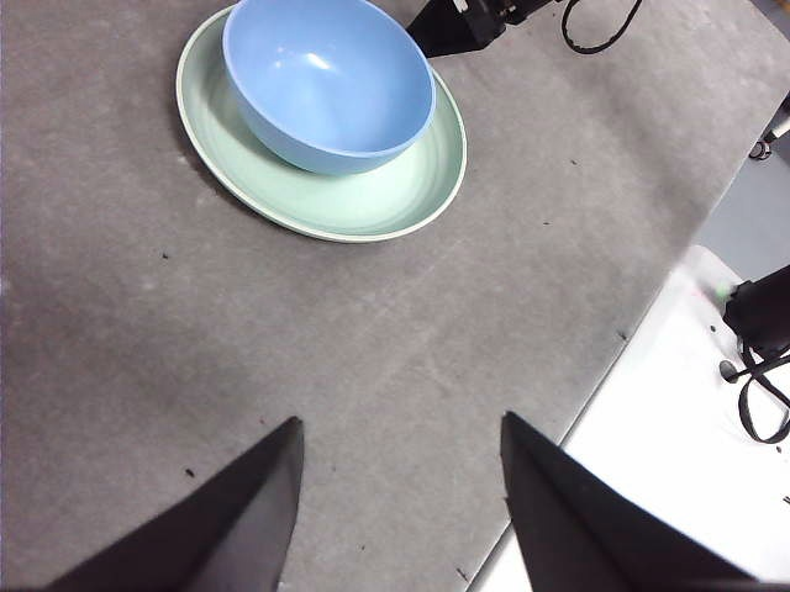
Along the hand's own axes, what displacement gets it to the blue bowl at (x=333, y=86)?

left 0.053 metres, up 0.071 metres, forward 0.335 metres

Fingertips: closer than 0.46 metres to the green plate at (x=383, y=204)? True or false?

true

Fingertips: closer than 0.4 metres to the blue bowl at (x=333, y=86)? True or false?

true

